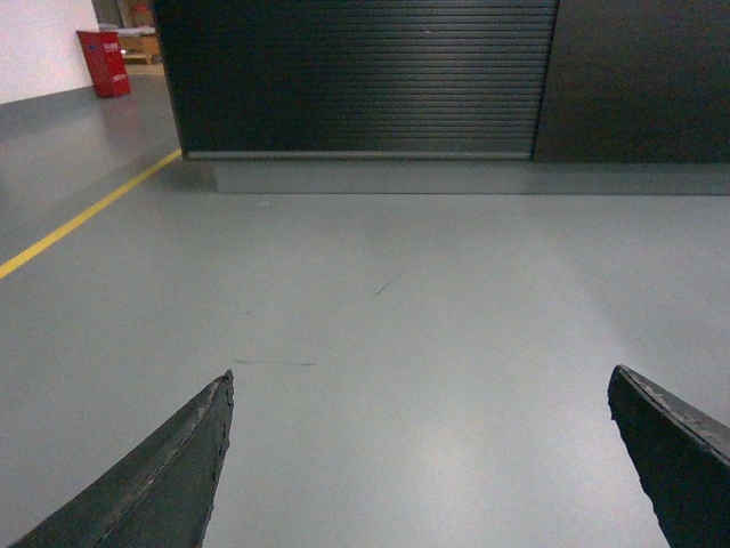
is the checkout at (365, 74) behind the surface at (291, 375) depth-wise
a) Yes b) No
a
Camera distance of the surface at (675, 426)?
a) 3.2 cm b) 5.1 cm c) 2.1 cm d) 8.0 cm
d
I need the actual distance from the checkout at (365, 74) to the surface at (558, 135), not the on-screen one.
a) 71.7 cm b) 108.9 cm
a
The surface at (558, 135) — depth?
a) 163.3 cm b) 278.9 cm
a
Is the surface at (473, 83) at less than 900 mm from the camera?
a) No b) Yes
a
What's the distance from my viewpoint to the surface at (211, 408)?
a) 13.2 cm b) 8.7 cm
b
